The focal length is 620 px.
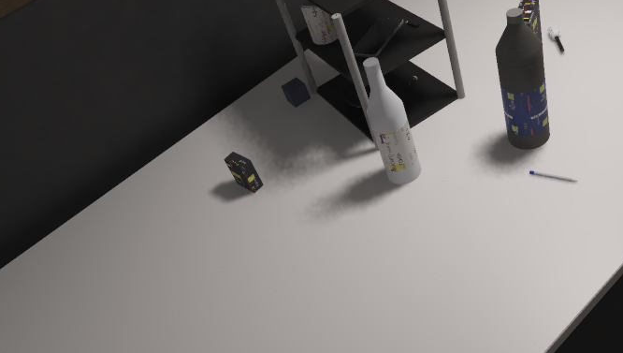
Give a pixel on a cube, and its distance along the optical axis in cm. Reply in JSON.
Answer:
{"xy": [296, 92], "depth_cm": 165.7}

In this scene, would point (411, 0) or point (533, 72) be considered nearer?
point (533, 72)

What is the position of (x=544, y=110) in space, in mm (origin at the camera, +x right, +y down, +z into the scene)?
(477, -136, 1247)

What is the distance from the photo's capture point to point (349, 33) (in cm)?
150.5

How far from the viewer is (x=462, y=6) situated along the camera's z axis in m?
1.78

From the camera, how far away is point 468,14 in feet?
5.71

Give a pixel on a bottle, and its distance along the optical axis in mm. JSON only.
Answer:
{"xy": [523, 83], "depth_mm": 1186}

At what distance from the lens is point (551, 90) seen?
55.50 inches

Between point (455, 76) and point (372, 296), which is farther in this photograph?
point (455, 76)

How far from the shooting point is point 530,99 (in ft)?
3.98

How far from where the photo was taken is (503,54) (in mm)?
1166

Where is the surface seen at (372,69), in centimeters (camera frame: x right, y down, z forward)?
(11.7, -20.3, 117.4)

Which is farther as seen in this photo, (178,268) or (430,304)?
(178,268)

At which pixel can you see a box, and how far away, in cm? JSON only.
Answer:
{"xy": [243, 171], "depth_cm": 143.9}

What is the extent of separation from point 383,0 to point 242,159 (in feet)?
1.79

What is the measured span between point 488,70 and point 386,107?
45.0 cm

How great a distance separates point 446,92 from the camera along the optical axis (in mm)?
1511

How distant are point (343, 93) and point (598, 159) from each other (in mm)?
638

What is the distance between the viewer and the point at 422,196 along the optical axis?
1308 mm

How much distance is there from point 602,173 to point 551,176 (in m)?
0.10
